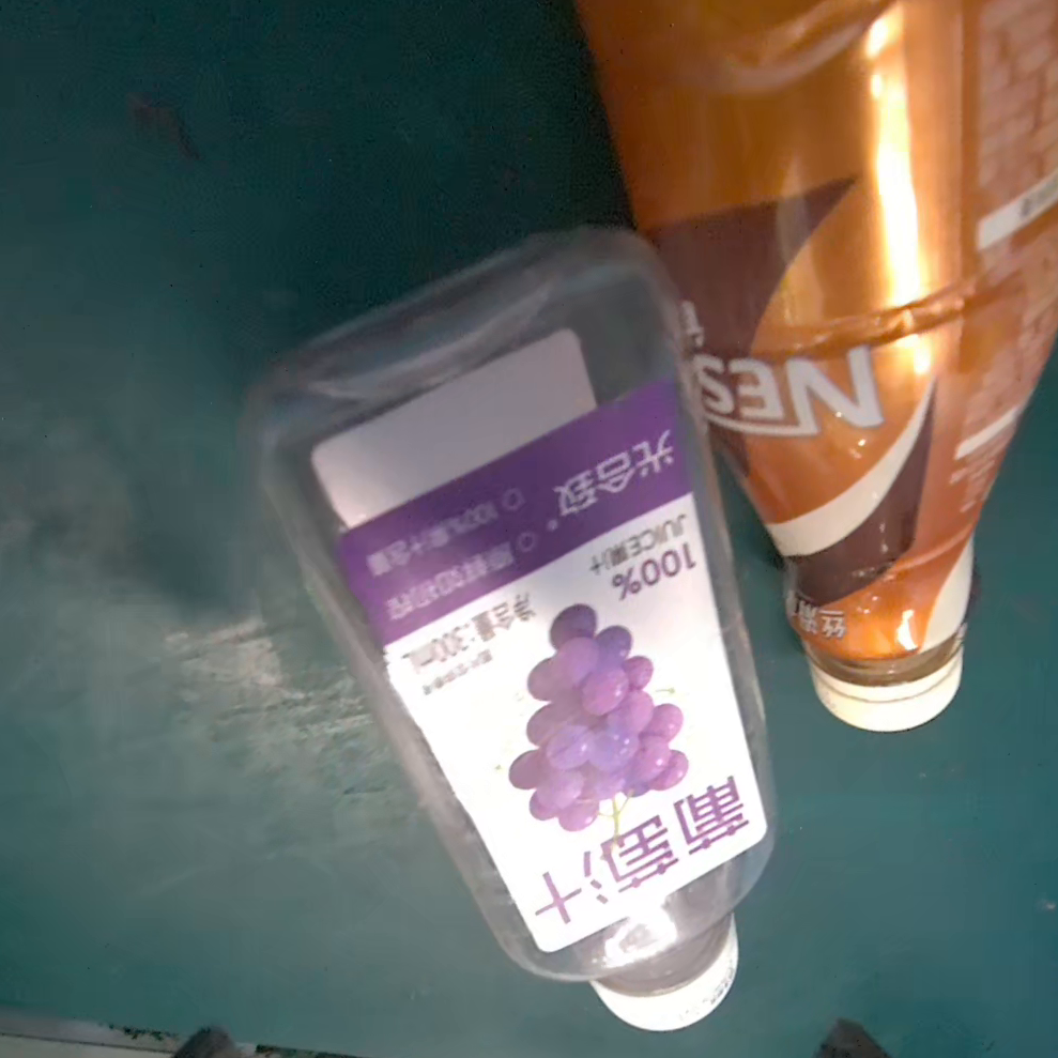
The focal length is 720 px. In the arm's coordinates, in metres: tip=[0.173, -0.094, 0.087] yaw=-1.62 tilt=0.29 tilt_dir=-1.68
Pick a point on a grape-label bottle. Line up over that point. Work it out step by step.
Grape-label bottle: at (543, 650)
Going straight down, the gripper lands at: (455, 823)
Error right in the picture ≈ 0.016 m
Error up in the picture ≈ 0.030 m
Picture right, in the arm's axes = (cos(yaw), sin(yaw)) = (cos(-1.62), sin(-1.62)) = (-0.049, -0.999)
Picture up, in the arm's axes = (-sin(yaw), cos(yaw)) = (0.999, -0.049)
Move = error right × picture right + error up × picture up = 0.016 × (-0.049, -0.999) + 0.030 × (0.999, -0.049) = (0.029, -0.017) m
Goal = tip + move = (0.173, -0.094) + (0.029, -0.017) = (0.202, -0.111) m
Distance to move = √(0.029² + (-0.017)²) = 0.034 m
Already lined up (within 0.02 m)? 0.034 ≥ 0.02, so no
